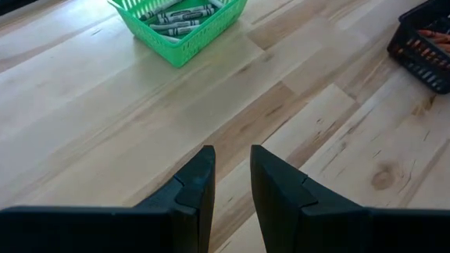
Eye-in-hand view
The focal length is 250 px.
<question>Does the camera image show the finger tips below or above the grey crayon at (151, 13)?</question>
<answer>below</answer>
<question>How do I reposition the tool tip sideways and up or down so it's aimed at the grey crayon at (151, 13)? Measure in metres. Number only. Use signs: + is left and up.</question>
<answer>[0.093, 0.067]</answer>
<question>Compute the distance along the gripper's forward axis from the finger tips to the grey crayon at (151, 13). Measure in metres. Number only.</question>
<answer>0.273</answer>
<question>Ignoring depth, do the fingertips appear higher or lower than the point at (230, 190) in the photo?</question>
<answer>higher</answer>
